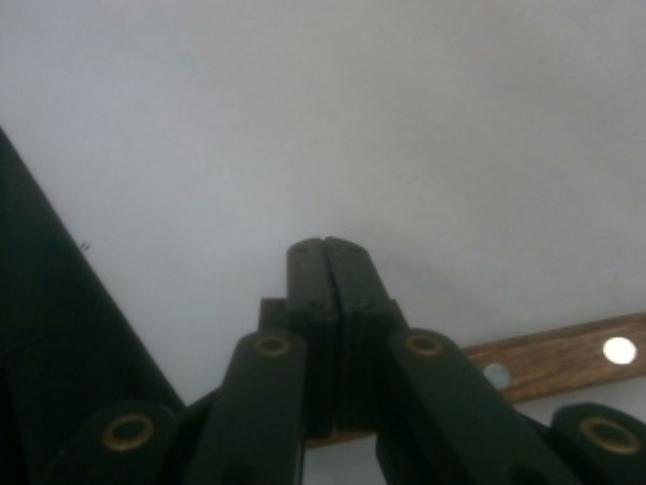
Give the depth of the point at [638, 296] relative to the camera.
11.9 centimeters

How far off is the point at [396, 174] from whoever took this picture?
13.1 centimeters

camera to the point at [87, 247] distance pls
13.3 centimeters

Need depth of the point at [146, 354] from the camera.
12.6 centimeters

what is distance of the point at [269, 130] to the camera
13.8 centimeters

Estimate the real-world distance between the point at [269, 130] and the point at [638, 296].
11.1 centimeters

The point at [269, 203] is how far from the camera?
13.2 centimeters

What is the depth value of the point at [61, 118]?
14.5 centimeters

